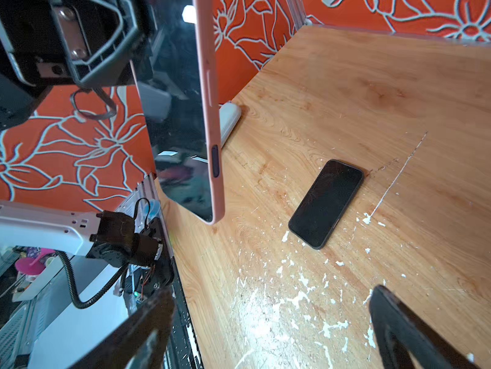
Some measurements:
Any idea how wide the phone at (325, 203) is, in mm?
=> 73 millimetres
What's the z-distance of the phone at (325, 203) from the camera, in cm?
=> 36.3 centimetres
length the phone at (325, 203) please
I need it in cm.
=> 15.1 centimetres
